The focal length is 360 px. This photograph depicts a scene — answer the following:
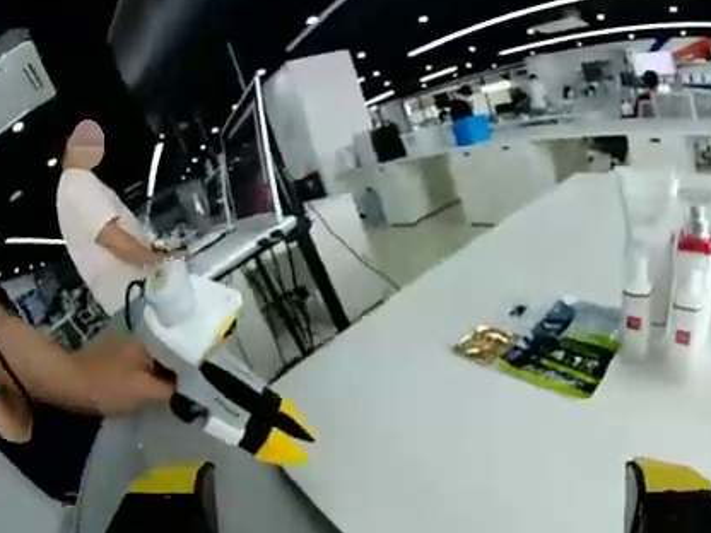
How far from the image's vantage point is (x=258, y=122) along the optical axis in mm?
528

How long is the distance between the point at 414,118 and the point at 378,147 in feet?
6.068

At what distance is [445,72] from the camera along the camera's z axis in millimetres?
5461

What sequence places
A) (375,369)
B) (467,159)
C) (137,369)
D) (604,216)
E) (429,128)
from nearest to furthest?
(137,369) < (375,369) < (604,216) < (467,159) < (429,128)

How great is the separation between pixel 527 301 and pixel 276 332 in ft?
5.589

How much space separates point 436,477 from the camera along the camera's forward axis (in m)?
0.259

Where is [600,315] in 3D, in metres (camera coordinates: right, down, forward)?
(0.289, 0.052, 0.355)

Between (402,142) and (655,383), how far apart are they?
3.753m

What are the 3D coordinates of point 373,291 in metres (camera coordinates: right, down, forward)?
(0.116, 0.159, 2.337)

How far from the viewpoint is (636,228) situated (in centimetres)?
24.7

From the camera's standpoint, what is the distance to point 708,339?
0.235 meters

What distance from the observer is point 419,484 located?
0.850ft

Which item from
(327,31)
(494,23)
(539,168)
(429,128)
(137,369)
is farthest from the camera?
(494,23)

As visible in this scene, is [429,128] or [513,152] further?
[429,128]

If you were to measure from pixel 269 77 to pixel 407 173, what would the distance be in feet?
8.541

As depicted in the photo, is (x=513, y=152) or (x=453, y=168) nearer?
(x=513, y=152)

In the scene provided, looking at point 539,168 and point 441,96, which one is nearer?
point 539,168

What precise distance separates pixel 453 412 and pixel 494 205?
292.6 cm

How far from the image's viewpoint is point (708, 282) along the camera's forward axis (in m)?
0.193

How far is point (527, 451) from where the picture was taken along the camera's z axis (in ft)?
0.797

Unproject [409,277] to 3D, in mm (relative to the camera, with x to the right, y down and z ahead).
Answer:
(395, 80, 2644)

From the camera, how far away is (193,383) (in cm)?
25.9

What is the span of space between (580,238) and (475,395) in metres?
0.421
